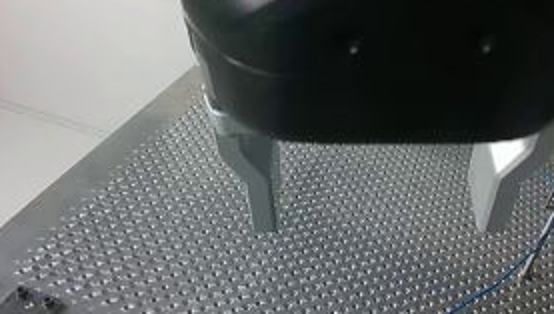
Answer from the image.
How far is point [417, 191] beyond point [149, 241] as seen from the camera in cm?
14.7

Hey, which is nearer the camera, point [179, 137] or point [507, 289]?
point [507, 289]

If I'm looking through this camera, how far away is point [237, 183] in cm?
82.9

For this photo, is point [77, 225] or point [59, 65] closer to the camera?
point [77, 225]

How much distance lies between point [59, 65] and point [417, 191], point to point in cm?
144.6

